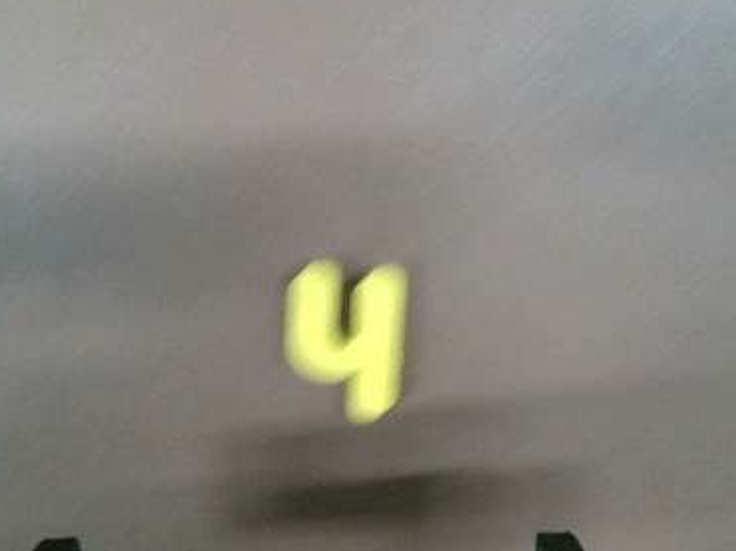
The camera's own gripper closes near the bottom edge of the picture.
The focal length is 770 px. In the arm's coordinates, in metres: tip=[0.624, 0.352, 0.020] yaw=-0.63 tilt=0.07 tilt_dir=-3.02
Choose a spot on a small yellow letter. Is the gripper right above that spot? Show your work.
Small yellow letter: pixel (364, 357)
Where the gripper would land: (320, 501)
Offset right in the image ≈ 0.011 m
Offset up in the image ≈ 0.038 m
Image right, in the arm's axes = (cos(yaw), sin(yaw)) = (cos(-0.63), sin(-0.63)) = (0.808, -0.589)
Image up, in the arm's axes = (-sin(yaw), cos(yaw)) = (0.589, 0.808)
Move = offset right × image right + offset up × image up = 0.011 × (0.808, -0.589) + 0.038 × (0.589, 0.808) = (0.031, 0.024) m
Goal = tip + move = (0.624, 0.352) + (0.031, 0.024) = (0.655, 0.376) m
Distance to move = √(0.031² + 0.024²) = 0.039 m
Lined up (within 0.02 m)? 0.039 ≥ 0.02, so no
